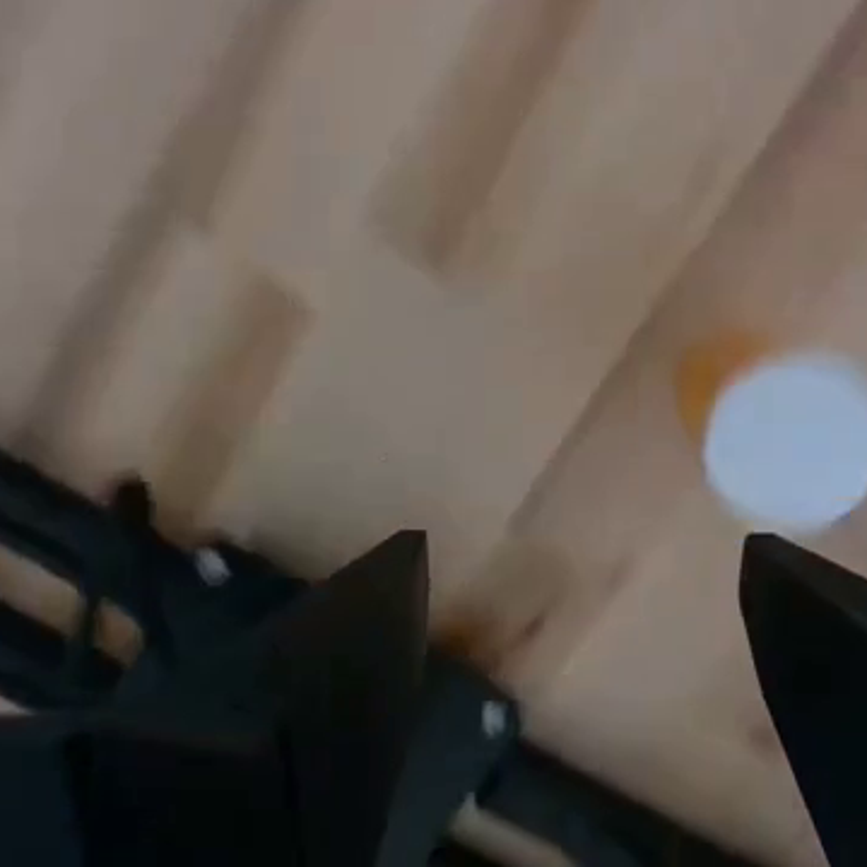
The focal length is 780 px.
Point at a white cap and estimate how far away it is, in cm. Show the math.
Location: (795, 441)
Opposite edges: (741, 375), (853, 507)
Span in the image = √((853 - 741)² + (507 - 375)²) = 173 px
Actual span ≈ 4.4 cm
Depth = focal length · actual span / span in the image = 780 · 4.4 / 173 = 19.8 cm
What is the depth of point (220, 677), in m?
0.065
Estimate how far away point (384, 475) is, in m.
0.268
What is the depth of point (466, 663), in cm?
26.5
